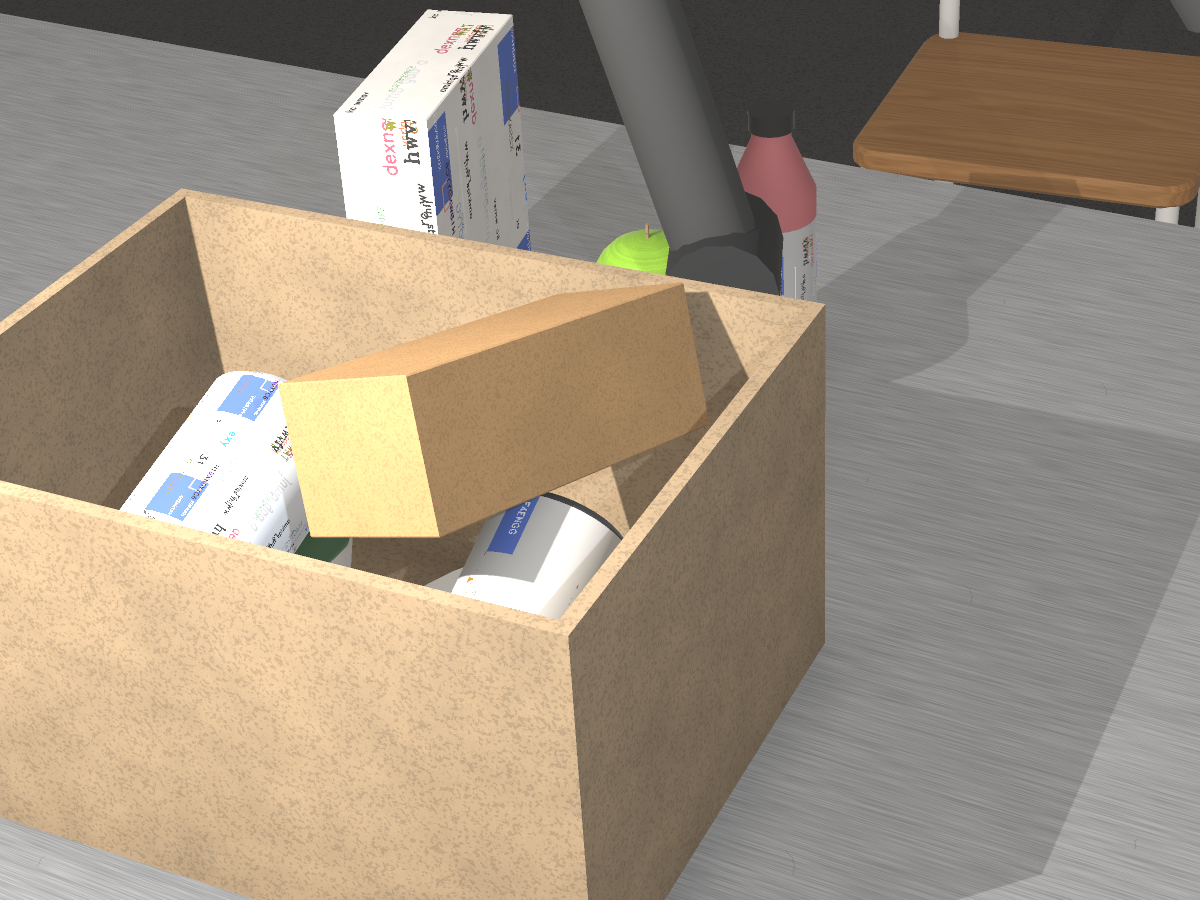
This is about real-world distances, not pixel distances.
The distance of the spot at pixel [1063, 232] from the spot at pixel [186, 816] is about 3 ft.
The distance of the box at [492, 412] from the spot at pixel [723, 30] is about 11 ft.
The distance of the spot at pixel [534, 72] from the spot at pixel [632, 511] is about 10 ft.
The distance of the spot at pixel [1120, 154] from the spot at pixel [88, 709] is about 7 ft.
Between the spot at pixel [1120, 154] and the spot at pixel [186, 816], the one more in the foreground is the spot at pixel [186, 816].
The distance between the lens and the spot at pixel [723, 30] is 15 ft.
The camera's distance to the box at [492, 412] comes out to 3 ft.
